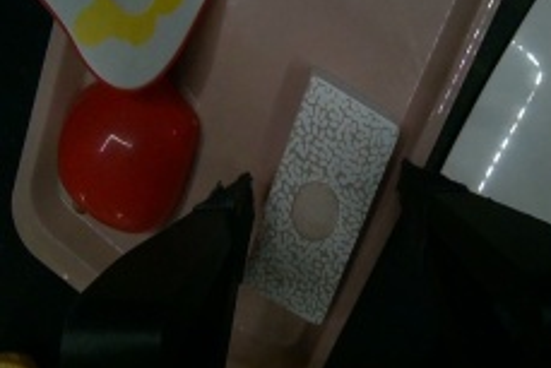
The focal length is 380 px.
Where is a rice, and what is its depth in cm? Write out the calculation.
Location: (328, 200)
Opposite edges: (273, 181), (364, 218)
Span in the image = √((364 - 273)² + (218 - 181)²) = 98 px
Physical span ≈ 3.9 cm
Depth = focal length · physical span / span in the image = 380 · 3.9 / 98 = 15.1 cm
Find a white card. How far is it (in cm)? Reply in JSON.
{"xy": [535, 87], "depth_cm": 16.4}
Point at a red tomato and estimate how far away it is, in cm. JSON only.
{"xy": [128, 155], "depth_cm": 15.5}
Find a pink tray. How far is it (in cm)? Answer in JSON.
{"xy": [434, 3], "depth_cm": 16.2}
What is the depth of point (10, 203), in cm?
19.2
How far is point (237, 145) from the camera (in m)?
0.177
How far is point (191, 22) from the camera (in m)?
0.155
